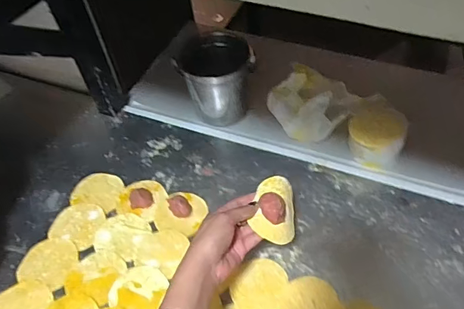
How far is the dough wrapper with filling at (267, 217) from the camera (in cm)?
50.6
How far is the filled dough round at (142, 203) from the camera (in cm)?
66.7
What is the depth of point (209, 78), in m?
0.71
